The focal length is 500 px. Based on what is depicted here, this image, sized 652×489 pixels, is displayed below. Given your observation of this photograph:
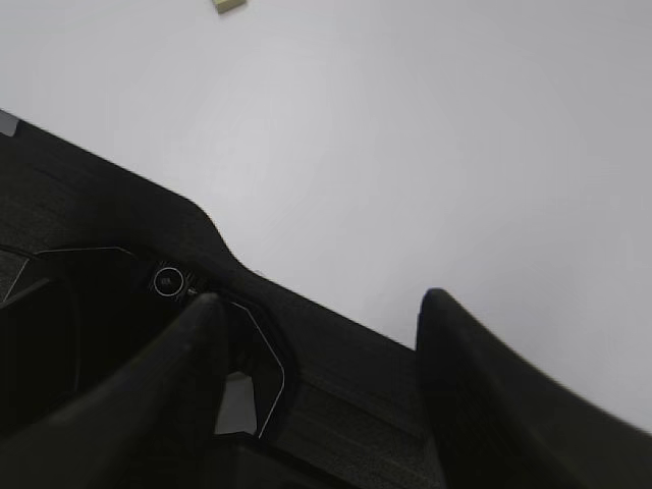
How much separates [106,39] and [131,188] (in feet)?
2.280

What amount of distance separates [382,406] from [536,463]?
936mm

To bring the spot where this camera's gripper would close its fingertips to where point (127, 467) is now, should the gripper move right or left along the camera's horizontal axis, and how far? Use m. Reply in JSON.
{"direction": "left", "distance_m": 0.024}

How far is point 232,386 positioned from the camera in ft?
2.643

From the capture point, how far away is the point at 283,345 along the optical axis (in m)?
0.931

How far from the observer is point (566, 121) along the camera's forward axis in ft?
1.061

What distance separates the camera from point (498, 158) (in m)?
0.320

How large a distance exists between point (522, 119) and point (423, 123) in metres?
0.063

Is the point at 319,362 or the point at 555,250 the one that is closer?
the point at 555,250

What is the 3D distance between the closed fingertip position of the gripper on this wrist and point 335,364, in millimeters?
861

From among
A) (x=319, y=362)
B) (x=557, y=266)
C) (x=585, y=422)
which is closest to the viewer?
(x=585, y=422)

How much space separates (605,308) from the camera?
310 millimetres

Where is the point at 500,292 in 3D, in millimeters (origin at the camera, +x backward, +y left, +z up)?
(-311, -107, -42)

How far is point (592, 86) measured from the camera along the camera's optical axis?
32.6 centimetres

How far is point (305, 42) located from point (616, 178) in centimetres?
21.8

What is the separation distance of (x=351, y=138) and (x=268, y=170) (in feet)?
0.190

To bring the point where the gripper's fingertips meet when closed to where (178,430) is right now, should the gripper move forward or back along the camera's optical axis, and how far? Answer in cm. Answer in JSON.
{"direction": "back", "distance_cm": 3.5}

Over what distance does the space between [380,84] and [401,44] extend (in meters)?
0.030

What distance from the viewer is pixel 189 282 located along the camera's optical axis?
840 millimetres

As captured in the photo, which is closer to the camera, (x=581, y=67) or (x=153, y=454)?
(x=153, y=454)

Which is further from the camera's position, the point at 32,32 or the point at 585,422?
the point at 32,32

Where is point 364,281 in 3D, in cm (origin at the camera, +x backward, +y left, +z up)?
(-31.2, -2.3, -3.5)

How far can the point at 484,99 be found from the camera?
1.066 feet

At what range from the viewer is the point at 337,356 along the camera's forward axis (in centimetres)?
95.0

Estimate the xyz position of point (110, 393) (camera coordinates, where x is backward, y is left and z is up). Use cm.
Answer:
(-7.7, 3.3, -2.6)

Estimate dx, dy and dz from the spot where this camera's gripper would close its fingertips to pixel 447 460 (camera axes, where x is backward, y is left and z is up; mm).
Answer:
(21, -25, -21)

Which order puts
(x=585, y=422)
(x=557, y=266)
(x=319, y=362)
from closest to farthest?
(x=585, y=422)
(x=557, y=266)
(x=319, y=362)
